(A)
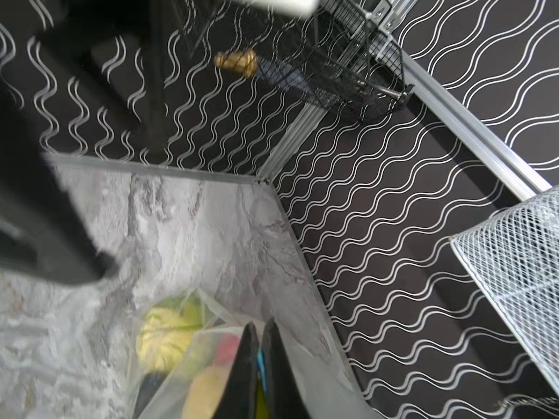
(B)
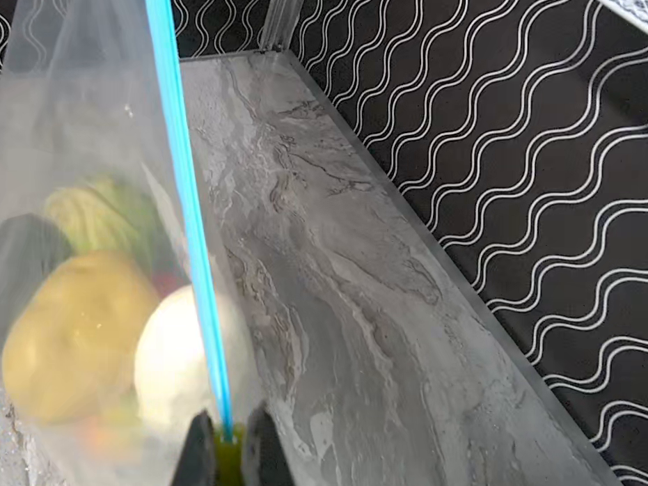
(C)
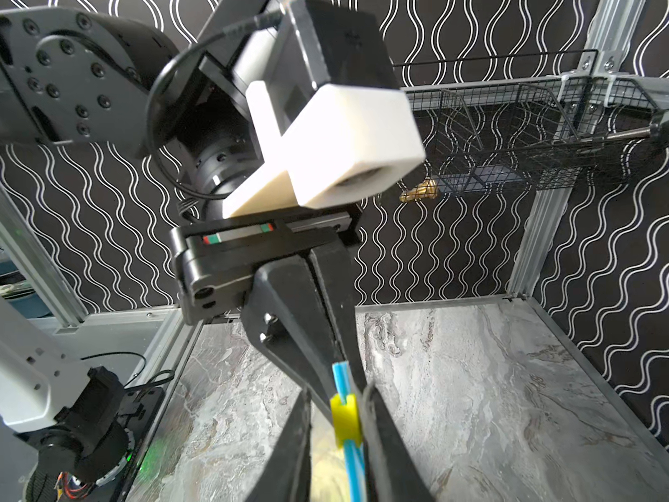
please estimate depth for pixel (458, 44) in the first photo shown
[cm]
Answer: 40.5
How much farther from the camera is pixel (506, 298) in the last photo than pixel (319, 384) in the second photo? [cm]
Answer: 21.9
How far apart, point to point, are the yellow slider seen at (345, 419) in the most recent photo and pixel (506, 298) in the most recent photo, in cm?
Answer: 69.4
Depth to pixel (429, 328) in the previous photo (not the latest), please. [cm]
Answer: 51.4
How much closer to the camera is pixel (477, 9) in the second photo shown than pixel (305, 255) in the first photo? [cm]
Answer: 11.9
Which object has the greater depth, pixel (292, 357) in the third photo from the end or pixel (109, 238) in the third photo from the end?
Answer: pixel (292, 357) in the third photo from the end
